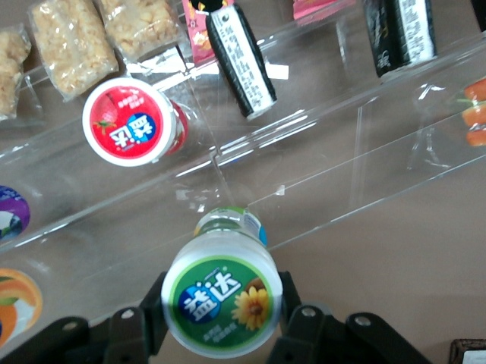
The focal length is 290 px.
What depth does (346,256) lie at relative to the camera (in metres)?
0.372

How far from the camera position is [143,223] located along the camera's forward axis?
0.356 m

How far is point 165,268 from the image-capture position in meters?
0.358

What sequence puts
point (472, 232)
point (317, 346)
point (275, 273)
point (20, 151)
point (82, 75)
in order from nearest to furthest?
point (317, 346)
point (275, 273)
point (82, 75)
point (20, 151)
point (472, 232)

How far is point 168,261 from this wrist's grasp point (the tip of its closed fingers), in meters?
0.224

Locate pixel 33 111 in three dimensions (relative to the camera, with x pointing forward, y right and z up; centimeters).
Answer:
(33.5, -24.6, 8.3)

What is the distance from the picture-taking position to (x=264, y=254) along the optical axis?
0.135m

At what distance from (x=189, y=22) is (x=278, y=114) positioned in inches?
5.36

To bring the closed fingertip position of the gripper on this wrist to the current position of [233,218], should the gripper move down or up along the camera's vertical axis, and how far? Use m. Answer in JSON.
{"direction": "up", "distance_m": 0.030}

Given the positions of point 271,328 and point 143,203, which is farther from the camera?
point 143,203

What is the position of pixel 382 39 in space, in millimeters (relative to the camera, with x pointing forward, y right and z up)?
(223, 105, 110)

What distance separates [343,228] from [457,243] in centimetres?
15.1

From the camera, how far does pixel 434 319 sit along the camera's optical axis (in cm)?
38.6

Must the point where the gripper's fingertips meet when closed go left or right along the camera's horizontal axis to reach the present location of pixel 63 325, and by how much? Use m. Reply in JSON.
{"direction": "left", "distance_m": 0.052}

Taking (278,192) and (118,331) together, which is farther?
(278,192)

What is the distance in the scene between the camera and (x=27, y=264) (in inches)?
8.67

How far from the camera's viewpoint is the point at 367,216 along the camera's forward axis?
1.199 ft

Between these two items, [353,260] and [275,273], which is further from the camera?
[353,260]

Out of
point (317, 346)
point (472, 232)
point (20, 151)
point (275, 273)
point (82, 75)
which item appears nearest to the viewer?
point (317, 346)

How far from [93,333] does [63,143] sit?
12.04 inches

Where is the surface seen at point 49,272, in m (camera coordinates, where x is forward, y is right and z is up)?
(0.295, -0.201, -0.092)

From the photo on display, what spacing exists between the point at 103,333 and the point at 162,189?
0.262 meters

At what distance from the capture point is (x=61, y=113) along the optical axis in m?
0.337

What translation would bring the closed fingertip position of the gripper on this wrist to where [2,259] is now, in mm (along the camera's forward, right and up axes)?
(63, -173, -5)

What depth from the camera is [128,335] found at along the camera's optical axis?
0.093 meters

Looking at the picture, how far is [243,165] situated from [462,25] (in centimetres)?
30.0

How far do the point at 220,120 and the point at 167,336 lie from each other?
0.945 ft
